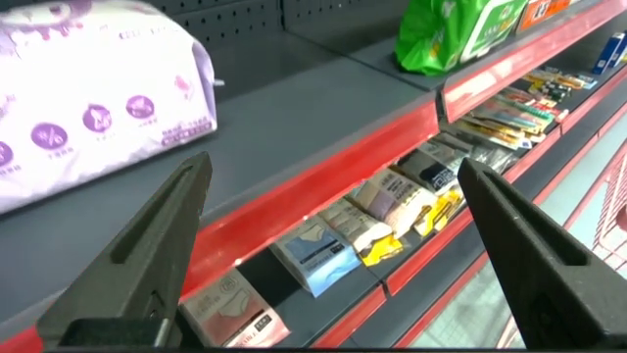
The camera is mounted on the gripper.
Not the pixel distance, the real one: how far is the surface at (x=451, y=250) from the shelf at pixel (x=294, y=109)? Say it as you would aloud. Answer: ninety-eight centimetres
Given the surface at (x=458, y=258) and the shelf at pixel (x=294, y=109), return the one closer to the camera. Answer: the shelf at pixel (x=294, y=109)
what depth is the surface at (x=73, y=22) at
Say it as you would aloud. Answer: twenty-two centimetres
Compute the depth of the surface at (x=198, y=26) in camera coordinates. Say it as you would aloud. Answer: forty-seven centimetres
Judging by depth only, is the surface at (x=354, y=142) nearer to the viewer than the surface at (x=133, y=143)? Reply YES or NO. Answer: NO
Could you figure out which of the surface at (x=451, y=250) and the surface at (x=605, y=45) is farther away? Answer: the surface at (x=605, y=45)
